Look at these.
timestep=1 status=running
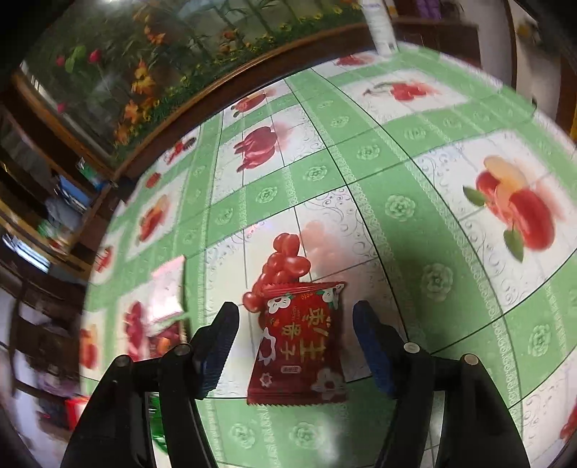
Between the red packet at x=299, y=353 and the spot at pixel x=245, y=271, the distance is 77 mm.
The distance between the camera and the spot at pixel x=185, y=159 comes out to 351 mm.
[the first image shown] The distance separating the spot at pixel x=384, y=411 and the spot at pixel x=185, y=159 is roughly 441 mm.
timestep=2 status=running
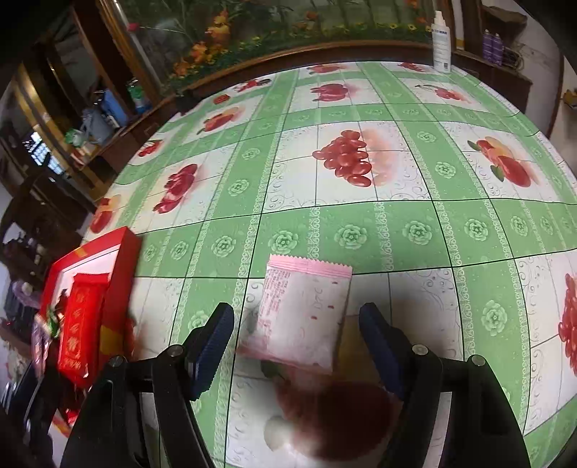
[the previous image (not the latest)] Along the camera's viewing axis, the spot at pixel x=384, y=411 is 89 mm out.
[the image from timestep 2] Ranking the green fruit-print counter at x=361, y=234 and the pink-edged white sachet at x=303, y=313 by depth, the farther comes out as the green fruit-print counter.
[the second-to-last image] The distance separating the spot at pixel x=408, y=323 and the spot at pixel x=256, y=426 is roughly 117 mm.
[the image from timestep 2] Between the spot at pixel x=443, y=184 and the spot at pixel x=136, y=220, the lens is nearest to the spot at pixel x=443, y=184.
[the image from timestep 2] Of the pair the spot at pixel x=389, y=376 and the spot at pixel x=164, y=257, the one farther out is the spot at pixel x=164, y=257.
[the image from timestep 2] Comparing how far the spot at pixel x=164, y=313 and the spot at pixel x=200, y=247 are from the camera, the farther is the spot at pixel x=200, y=247.
